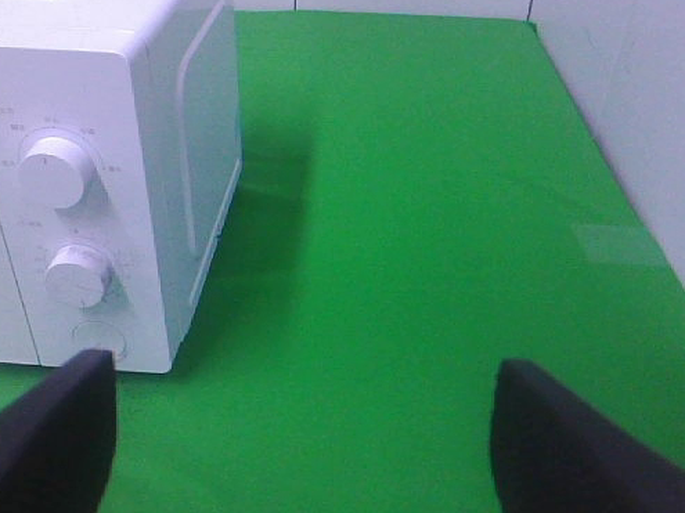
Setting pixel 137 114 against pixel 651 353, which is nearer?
pixel 137 114

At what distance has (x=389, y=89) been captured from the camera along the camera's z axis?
34.45 inches

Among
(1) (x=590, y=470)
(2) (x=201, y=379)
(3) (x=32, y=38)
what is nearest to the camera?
(1) (x=590, y=470)

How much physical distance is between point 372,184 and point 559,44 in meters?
0.396

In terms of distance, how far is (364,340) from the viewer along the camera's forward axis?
0.525 m

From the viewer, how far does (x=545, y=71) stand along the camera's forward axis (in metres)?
0.937

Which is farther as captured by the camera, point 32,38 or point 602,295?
point 602,295

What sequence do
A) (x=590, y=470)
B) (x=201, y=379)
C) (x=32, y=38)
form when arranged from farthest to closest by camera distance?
1. (x=201, y=379)
2. (x=32, y=38)
3. (x=590, y=470)

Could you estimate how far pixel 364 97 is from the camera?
851 millimetres

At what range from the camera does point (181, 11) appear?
433 millimetres

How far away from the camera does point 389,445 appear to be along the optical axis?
0.454 metres

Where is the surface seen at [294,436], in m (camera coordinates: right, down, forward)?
(-0.032, 0.116, 0.455)

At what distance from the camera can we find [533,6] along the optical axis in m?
1.045

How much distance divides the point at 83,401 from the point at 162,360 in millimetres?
382

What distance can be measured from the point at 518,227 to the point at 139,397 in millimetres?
370

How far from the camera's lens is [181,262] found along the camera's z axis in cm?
47.6

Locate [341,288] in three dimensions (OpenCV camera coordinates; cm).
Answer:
(-0.1, 2.6, 57.0)

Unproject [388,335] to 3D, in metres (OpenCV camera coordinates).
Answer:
(0.034, 0.060, 0.531)

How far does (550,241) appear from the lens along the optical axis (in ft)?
2.078

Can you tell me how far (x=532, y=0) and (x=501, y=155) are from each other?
1.423ft

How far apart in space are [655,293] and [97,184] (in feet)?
1.464

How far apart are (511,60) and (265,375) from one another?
25.82 inches

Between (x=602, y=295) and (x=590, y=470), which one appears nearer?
(x=590, y=470)
